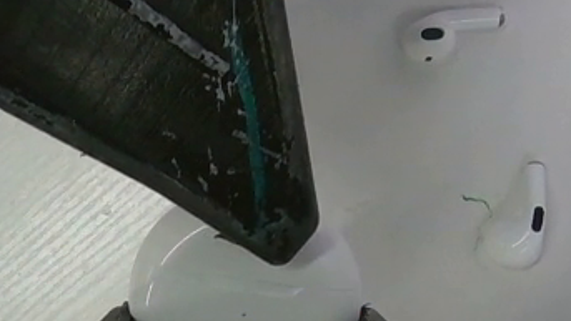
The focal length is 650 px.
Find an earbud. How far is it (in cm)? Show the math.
Position in the image: (428, 40)
Opposite edges: (406, 54), (488, 7)
Apparent size = √((488 − 406)² + (54 − 7)²) = 95 px
Physical size ≈ 3.0 cm
Depth = focal length × physical size / apparent size = 650 × 3.0 / 95 = 20.5 cm
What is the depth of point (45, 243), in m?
0.221
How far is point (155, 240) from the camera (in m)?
0.134
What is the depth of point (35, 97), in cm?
10.3
